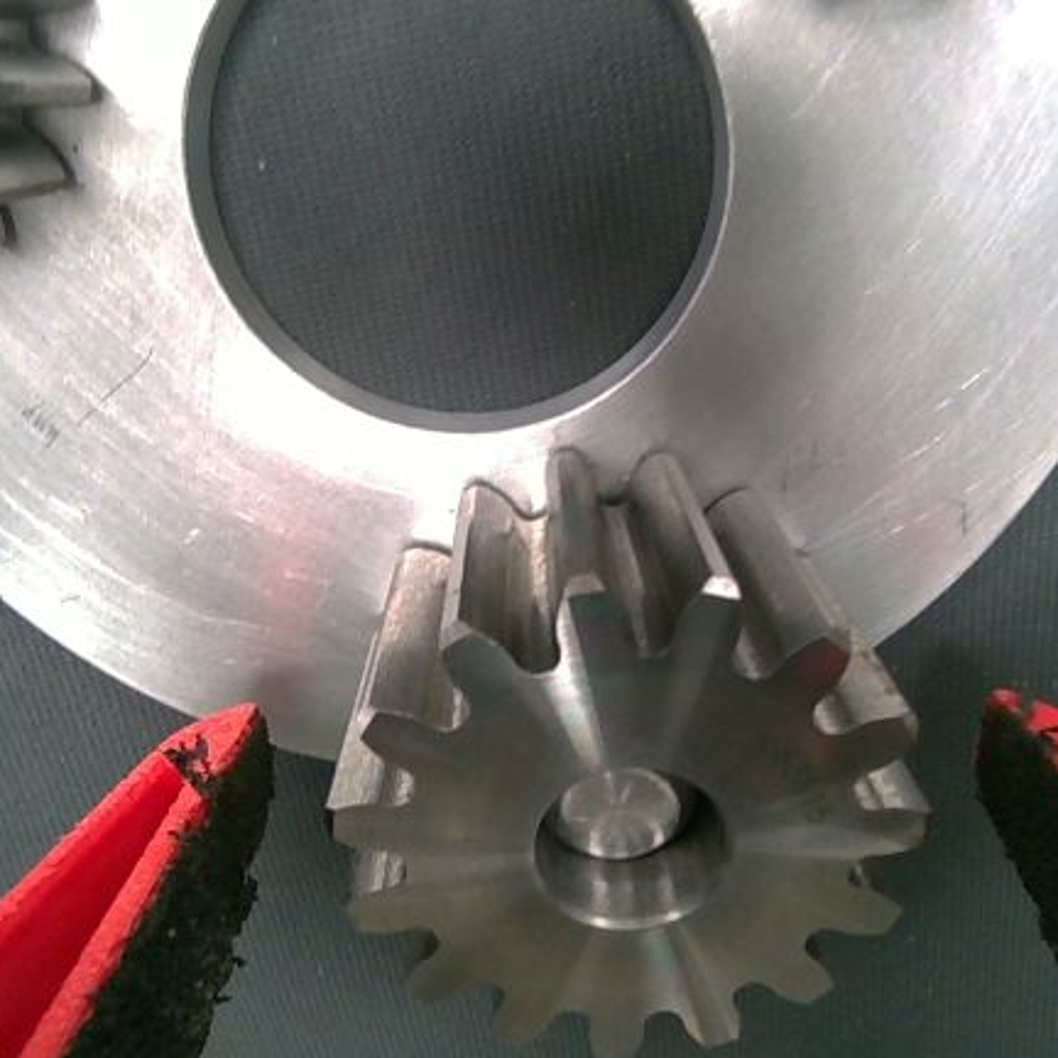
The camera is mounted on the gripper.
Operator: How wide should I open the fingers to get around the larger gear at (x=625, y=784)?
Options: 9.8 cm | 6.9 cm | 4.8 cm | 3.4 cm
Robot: 4.8 cm
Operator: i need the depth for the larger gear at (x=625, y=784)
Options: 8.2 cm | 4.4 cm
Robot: 8.2 cm
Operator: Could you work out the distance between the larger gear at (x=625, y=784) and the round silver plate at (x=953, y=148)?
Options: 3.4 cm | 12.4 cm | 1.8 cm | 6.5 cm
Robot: 6.5 cm
